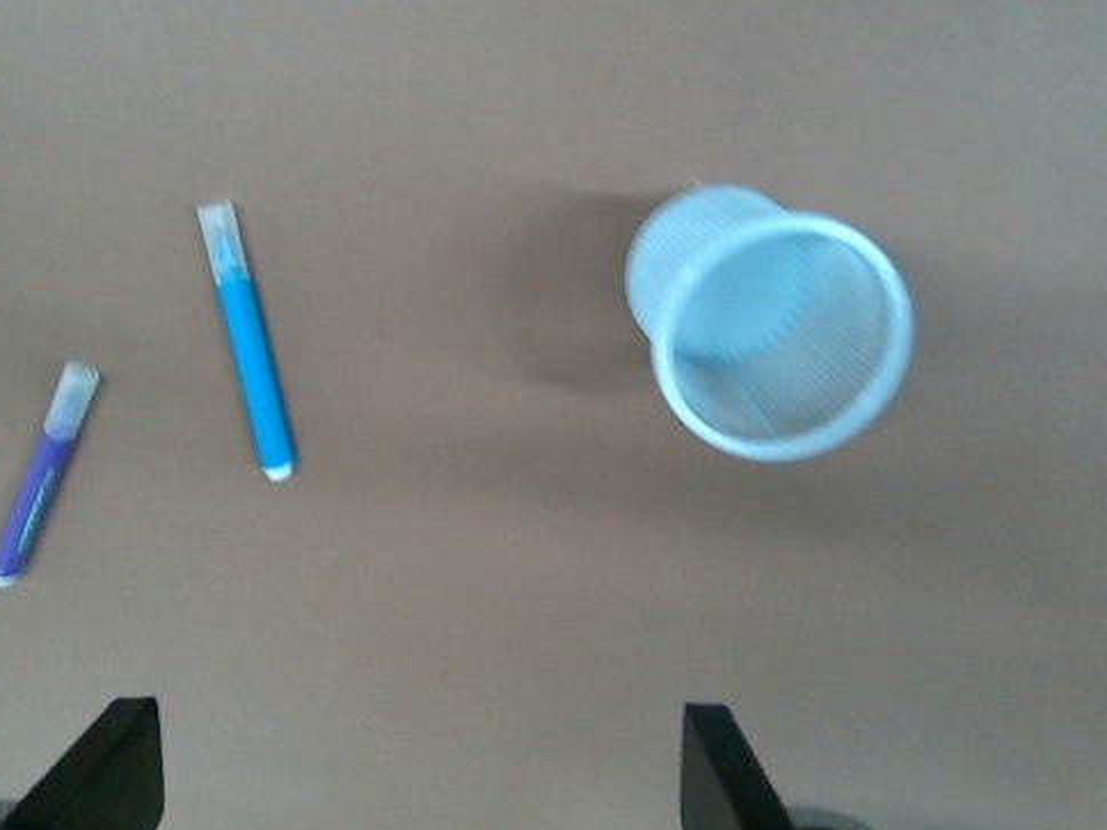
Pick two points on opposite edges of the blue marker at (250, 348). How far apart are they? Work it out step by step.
Physical span ~ 13.4 cm
Edge pixels: (215, 204), (282, 480)
Apparent span = sqrt((282 - 215)**2 + (480 - 204)**2) = 284 px
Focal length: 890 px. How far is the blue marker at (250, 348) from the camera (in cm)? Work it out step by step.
Distance from the camera = focal length * physical span / apparent span = 890 * 13.4 / 284 = 42.0 cm
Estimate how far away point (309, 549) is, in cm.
45.7
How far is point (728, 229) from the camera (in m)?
0.309
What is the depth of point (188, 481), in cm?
44.3
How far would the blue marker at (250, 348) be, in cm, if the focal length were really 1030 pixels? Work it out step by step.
Distance from the camera = focal length * physical span / apparent span = 1030 * 13.4 / 284 = 48.6 cm
